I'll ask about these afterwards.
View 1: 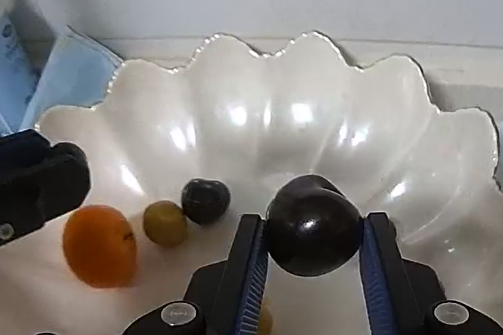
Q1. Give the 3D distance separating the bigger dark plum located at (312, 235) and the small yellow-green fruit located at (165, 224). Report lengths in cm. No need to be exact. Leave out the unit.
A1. 16

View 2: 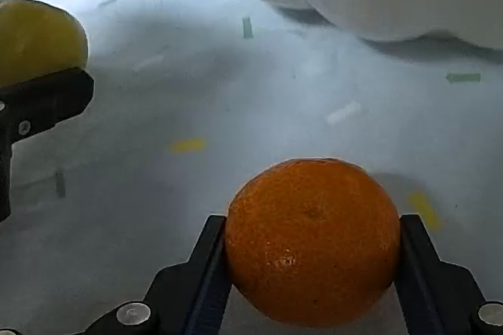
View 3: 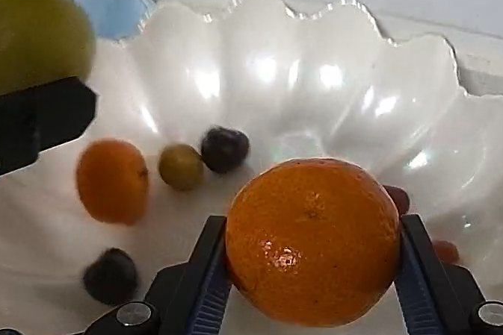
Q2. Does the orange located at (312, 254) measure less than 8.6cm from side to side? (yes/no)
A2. Yes

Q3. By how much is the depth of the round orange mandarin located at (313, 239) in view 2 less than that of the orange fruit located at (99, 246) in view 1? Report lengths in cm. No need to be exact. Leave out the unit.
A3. 11

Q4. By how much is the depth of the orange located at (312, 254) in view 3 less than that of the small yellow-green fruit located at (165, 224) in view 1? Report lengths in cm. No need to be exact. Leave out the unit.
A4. 14

